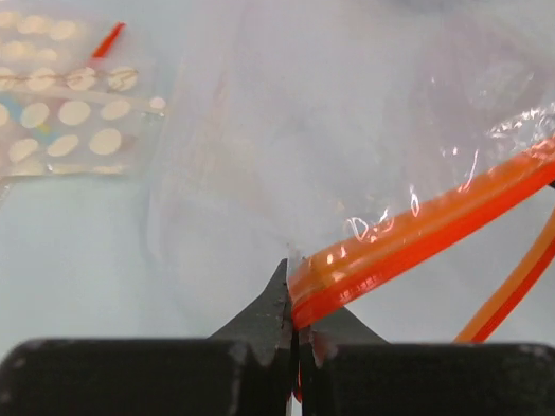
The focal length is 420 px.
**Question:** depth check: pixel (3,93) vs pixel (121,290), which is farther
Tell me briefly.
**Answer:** Probably pixel (3,93).

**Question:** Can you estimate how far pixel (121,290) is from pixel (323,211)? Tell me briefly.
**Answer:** Roughly 0.192 meters.

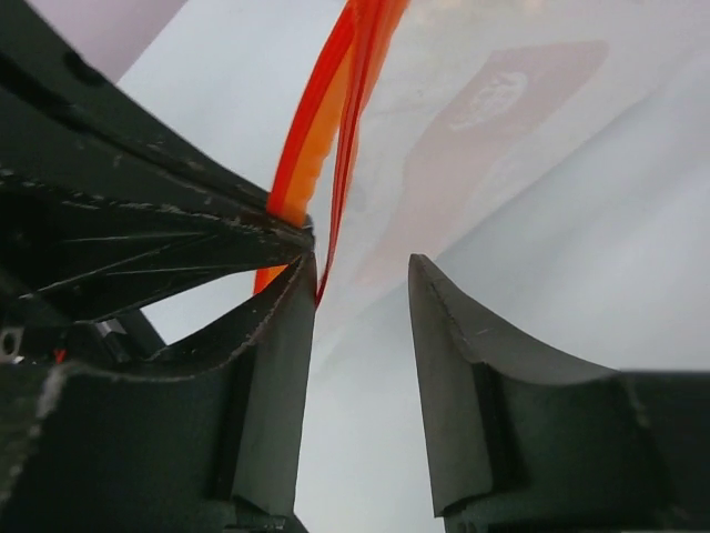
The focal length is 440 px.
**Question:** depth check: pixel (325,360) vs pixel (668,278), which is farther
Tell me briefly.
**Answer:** Probably pixel (325,360).

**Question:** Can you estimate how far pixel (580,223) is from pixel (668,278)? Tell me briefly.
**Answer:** Roughly 0.072 meters.

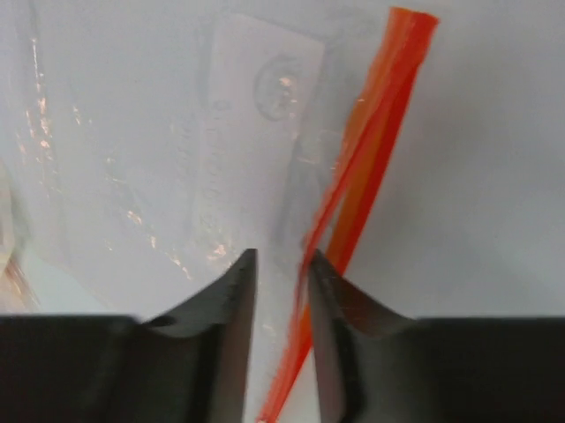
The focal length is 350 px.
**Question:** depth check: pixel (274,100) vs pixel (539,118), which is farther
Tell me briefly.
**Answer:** Probably pixel (274,100).

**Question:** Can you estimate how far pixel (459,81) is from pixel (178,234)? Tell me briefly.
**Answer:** Roughly 0.159 meters.

